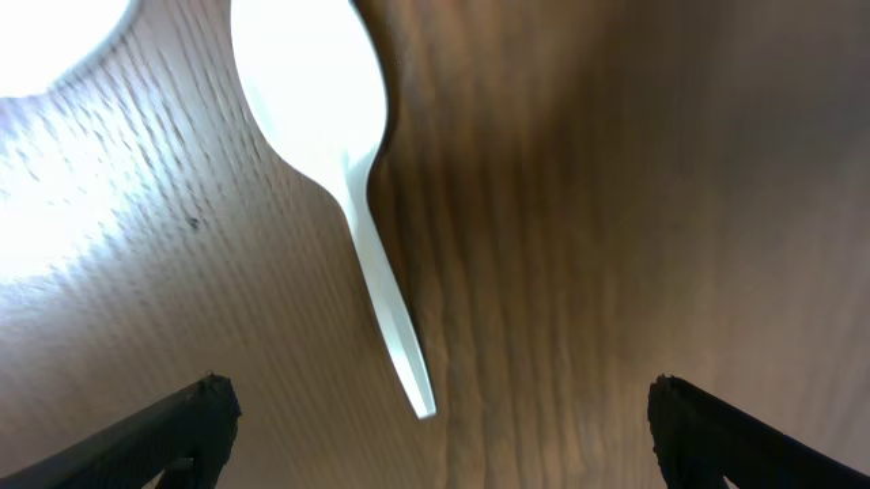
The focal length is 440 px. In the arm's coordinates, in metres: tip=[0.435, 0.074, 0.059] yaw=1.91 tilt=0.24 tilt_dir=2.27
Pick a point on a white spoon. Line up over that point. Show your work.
White spoon: at (306, 56)
Spot straight below the gripper: (391, 269)
Offset right in the image: about -0.023 m
Offset up in the image: about 0.071 m
Image right, in the arm's axes = (cos(yaw), sin(yaw)) = (cos(1.91), sin(1.91)) = (-0.333, 0.943)
Image up, in the arm's axes = (-sin(yaw), cos(yaw)) = (-0.943, -0.333)
Move = offset right * image right + offset up * image up = -0.023 * (-0.333, 0.943) + 0.071 * (-0.943, -0.333) = (-0.059, -0.045) m
New position = tip + move = (0.435, 0.074) + (-0.059, -0.045) = (0.376, 0.029) m
Distance to move = sqrt((-0.059)^2 + (-0.045)^2) = 0.074 m
Lined up already (within 0.02 m)? 0.074 >= 0.02, so no
